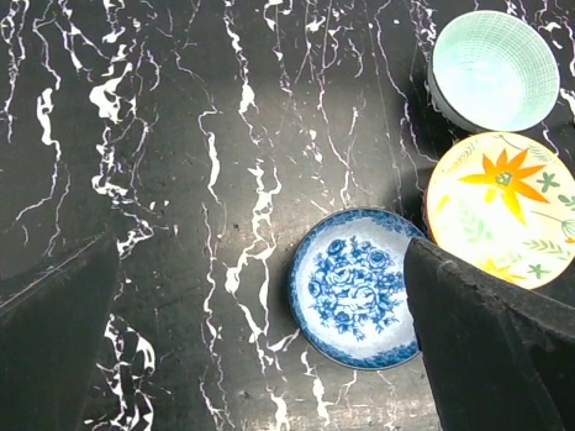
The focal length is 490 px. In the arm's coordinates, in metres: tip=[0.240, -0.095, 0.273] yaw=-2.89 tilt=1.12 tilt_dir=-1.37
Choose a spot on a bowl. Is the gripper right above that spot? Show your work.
Bowl: pixel (491, 71)
Going straight down, the gripper lands at: (233, 283)
Offset right in the picture ~ 0.228 m
Offset up in the picture ~ 0.187 m
Picture right, in the arm's axes = (cos(yaw), sin(yaw)) = (cos(-2.89), sin(-2.89)) = (-0.969, -0.249)
Picture up, in the arm's axes = (-sin(yaw), cos(yaw)) = (0.249, -0.969)
Move = offset right * picture right + offset up * picture up = 0.228 * (-0.969, -0.249) + 0.187 * (0.249, -0.969) = (-0.174, -0.238) m
New position = tip + move = (0.240, -0.095) + (-0.174, -0.238) = (0.066, -0.333) m
Distance to move = sqrt((-0.174)**2 + (-0.238)**2) = 0.295 m
Lined up (within 0.02 m)? 0.295 >= 0.02, so no
